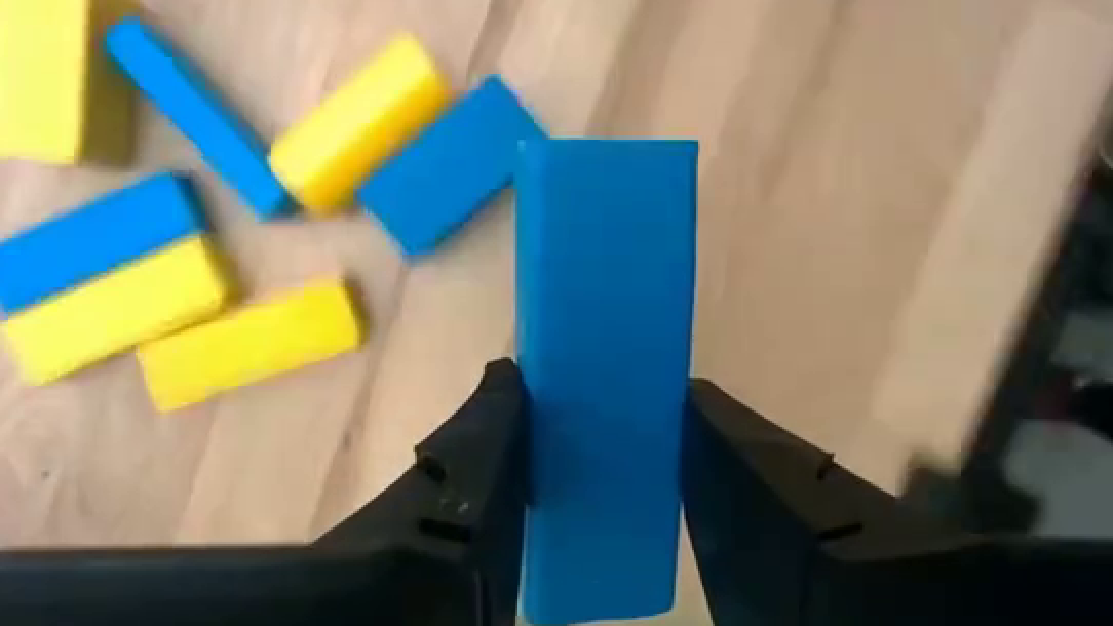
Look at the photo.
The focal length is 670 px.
- Tell me the distance from the viewpoint to the long yellow block at (152, 296). A rough figure will do.
- 22 cm
- Quick check: the long yellow block at (152, 296) wider than 5.3 cm?
- nope
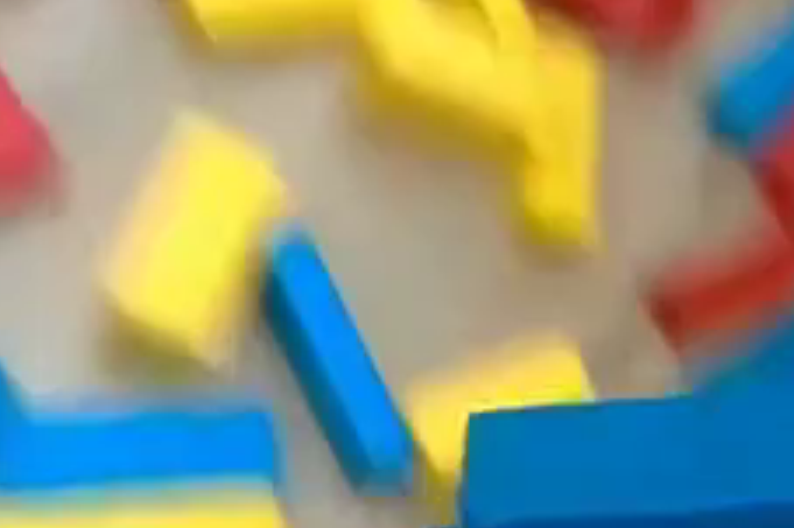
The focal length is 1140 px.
- Tell me the distance from the viewpoint to the yellow block at (211, 201). A rough figure will do.
- 32 cm
